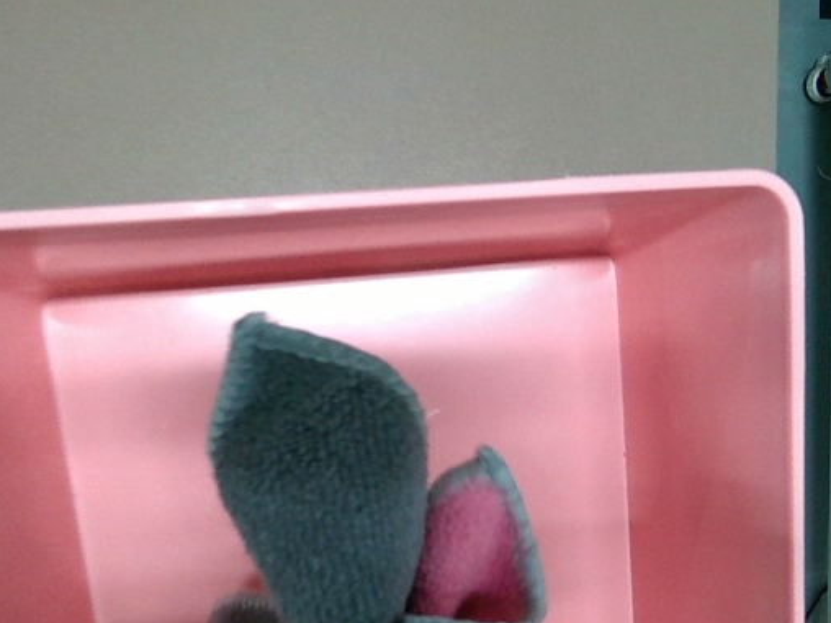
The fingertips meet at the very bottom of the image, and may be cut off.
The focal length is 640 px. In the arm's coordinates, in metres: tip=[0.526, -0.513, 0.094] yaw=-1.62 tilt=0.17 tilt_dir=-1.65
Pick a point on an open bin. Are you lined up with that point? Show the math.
Open bin: pixel (714, 486)
Where the gripper would land: (401, 510)
Offset right in the image ~ 0.101 m
Offset up in the image ~ 0.020 m
Image right, in the arm's axes = (cos(yaw), sin(yaw)) = (cos(-1.62), sin(-1.62)) = (-0.049, -0.999)
Image up, in the arm's axes = (-sin(yaw), cos(yaw)) = (0.999, -0.049)
Move = offset right * image right + offset up * image up = 0.101 * (-0.049, -0.999) + 0.020 * (0.999, -0.049) = (0.015, -0.102) m
New position = tip + move = (0.526, -0.513) + (0.015, -0.102) = (0.541, -0.615) m
Distance to move = sqrt(0.015**2 + (-0.102)**2) = 0.103 m
Lined up (within 0.02 m)? 0.103 >= 0.02, so no
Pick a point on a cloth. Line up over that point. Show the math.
Cloth: pixel (342, 537)
Where the gripper would land: (401, 510)
Offset right in the image ~ -0.019 m
Offset up in the image ~ 0.042 m (measured parallel to the ground, though from here the point appears below the landing spot)
Image right, in the arm's axes = (cos(yaw), sin(yaw)) = (cos(-1.62), sin(-1.62)) = (-0.049, -0.999)
Image up, in the arm's axes = (-sin(yaw), cos(yaw)) = (0.999, -0.049)
Move = offset right * image right + offset up * image up = -0.019 * (-0.049, -0.999) + 0.042 * (0.999, -0.049) = (0.043, 0.017) m
New position = tip + move = (0.526, -0.513) + (0.043, 0.017) = (0.569, -0.496) m
Distance to move = sqrt(0.043**2 + 0.017**2) = 0.046 m
Lined up before moving (within 0.02 m)? 0.046 >= 0.02, so no
